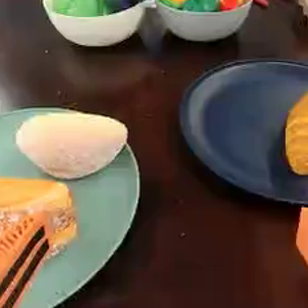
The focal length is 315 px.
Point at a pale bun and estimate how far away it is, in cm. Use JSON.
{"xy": [71, 145], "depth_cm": 30.7}
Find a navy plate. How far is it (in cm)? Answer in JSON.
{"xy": [230, 128], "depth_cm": 38.2}
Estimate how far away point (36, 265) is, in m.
0.164
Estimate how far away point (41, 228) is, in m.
0.170
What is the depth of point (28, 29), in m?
0.578
